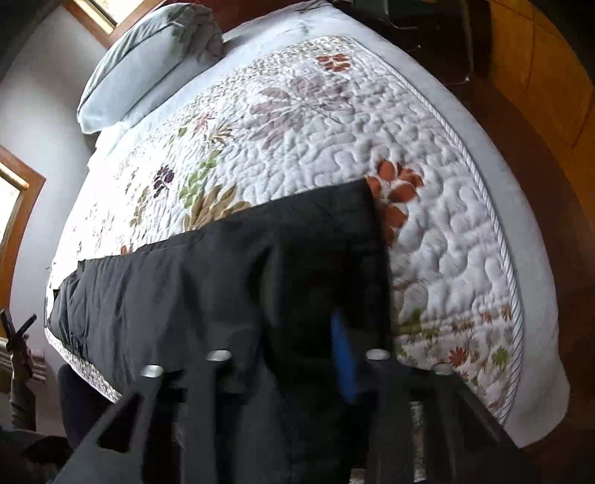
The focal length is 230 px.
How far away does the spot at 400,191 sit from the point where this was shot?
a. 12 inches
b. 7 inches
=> b
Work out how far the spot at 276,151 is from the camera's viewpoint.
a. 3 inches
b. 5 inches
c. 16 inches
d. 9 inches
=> d
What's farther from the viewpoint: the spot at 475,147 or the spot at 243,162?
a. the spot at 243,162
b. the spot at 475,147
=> a
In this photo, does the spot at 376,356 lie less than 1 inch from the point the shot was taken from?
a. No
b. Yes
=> a
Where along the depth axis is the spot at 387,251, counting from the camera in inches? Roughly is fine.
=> 6 inches
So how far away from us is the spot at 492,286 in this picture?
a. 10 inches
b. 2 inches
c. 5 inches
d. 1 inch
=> c
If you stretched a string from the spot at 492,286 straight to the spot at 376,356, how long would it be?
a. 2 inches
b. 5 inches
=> b
